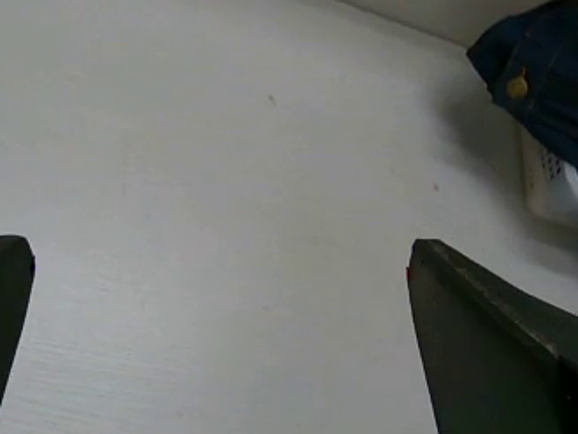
[request] In the actual world, pixel <329, 389> is how far from pixel <301, 276>? (in centimetres) Tell me briefly.
[reply] The distance separating pixel <329, 389> and pixel <301, 276> is roughly 10 cm.
[request] In the actual world, pixel <181, 327> is how far from pixel <378, 153>? (in centimetres) Tell me briefly.
[reply] The distance separating pixel <181, 327> and pixel <378, 153> is roughly 29 cm.
[request] In the actual world, pixel <231, 204> is how far from pixel <192, 97>? (in centimetres) Tell me briefly.
[reply] The distance separating pixel <231, 204> and pixel <192, 97> is roughly 12 cm.
[request] Determine whether pixel <329, 389> or pixel <378, 153> is closer to the camera. Tell me briefly.
[reply] In the depth comparison of pixel <329, 389> and pixel <378, 153>, the closer one is pixel <329, 389>.
[request] Please tell me the depth of pixel <231, 204> as seen from the camera. (in centimetres) Tell me briefly.
[reply] Relative to the camera, pixel <231, 204> sits at a depth of 64 cm.
[request] How far is pixel <181, 327> from where the picture was taken? (in centimetres) Tell me briefly.
[reply] Pixel <181, 327> is at a depth of 58 cm.
[request] What's the depth of pixel <192, 97> in this frame? (in centimetres) Tell me briefly.
[reply] Measured from the camera, pixel <192, 97> is 67 cm away.
